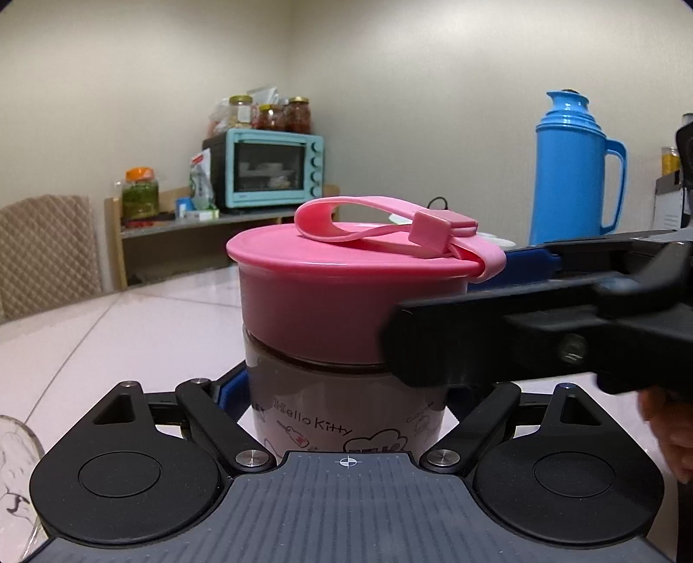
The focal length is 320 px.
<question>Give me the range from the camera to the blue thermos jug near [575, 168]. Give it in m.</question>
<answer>0.364 metres.</answer>
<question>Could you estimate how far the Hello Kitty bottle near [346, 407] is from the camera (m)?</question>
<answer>0.089 metres.</answer>
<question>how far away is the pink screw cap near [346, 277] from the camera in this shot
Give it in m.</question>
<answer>0.075 metres.</answer>
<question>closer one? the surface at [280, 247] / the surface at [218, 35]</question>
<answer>The surface at [280, 247].</answer>
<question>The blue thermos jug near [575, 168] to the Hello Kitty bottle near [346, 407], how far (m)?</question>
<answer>0.478 metres.</answer>
